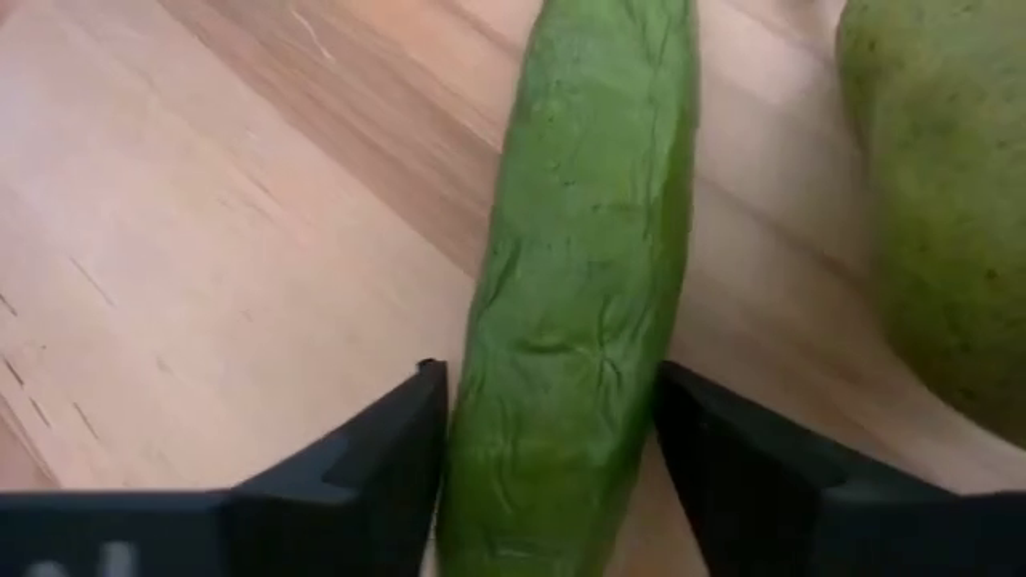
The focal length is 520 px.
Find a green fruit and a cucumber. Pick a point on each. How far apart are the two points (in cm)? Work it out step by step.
Green fruit: at (932, 53), depth ≈ 7.6 cm
Cucumber: at (582, 273), depth ≈ 8.6 cm
Offset in the image plane ≈ 5.9 cm
Depth offset = 8.6 − 7.6 = 1.0 cm
Total distance = √(offset in the image plane² + depth offset²) = √(5.9² + 1.0²) = 6.0 cm
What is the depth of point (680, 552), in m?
0.105
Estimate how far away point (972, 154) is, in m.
0.065
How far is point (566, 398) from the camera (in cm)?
8.4
